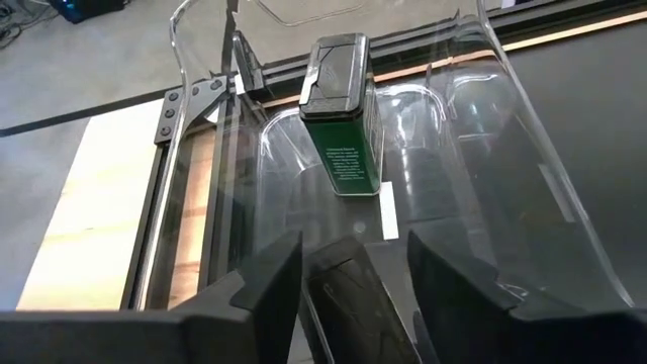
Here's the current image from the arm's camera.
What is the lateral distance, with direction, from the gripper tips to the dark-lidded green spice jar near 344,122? Left by 0.2 centimetres
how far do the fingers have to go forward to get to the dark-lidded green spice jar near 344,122 Approximately 6.3 centimetres
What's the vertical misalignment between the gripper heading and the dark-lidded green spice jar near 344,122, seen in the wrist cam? Up by 3.0 centimetres
